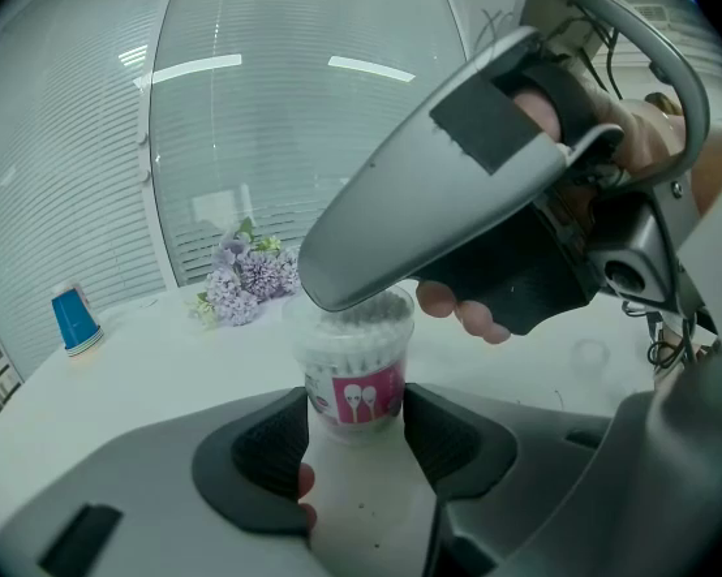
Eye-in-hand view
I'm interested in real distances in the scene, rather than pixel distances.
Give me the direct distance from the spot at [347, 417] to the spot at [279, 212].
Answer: approx. 0.501 m
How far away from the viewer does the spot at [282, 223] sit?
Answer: approx. 0.465 m
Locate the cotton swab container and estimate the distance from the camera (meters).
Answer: [355, 382], 0.052 m
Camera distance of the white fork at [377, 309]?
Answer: I can't see the white fork here.
